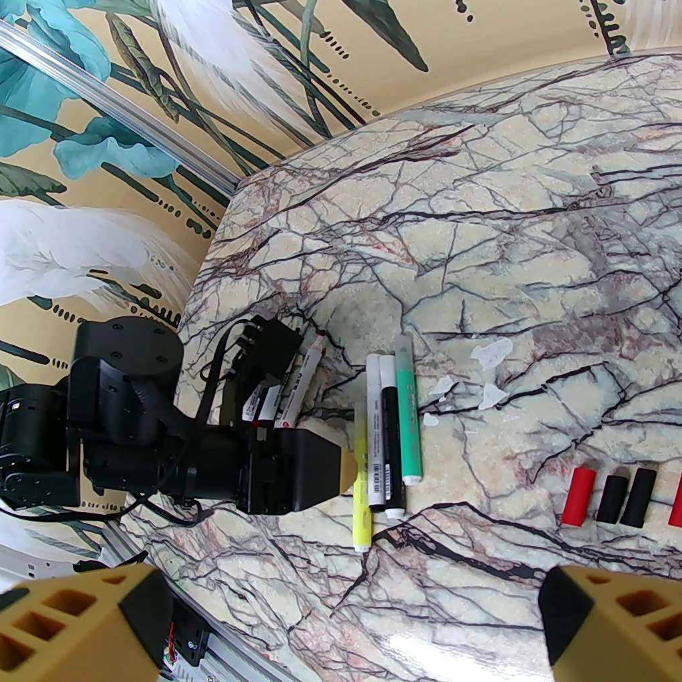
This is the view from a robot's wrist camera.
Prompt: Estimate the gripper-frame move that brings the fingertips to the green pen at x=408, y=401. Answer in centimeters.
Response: Using the gripper's own axes, the move from the fingertips to the green pen at x=408, y=401 is 3.8 cm right, 12.5 cm down and 25.0 cm forward.

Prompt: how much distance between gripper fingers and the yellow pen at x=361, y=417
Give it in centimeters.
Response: 32.0 cm.

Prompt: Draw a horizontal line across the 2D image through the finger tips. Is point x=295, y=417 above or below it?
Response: In the 2D image, point x=295, y=417 is above the finger tips.

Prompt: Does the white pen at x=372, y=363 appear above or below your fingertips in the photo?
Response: In the photo, the white pen at x=372, y=363 is above the fingertips.

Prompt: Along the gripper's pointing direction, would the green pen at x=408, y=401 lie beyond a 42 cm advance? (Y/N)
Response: N

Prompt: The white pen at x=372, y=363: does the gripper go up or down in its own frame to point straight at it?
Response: In gripper coordinates, the vertical direction toward the white pen at x=372, y=363 is down.

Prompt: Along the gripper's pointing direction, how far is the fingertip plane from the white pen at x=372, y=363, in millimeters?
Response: Still 298 mm.

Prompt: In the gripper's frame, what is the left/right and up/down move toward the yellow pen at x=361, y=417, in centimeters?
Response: It's 0.1 cm left and 16.2 cm down in the gripper's frame.

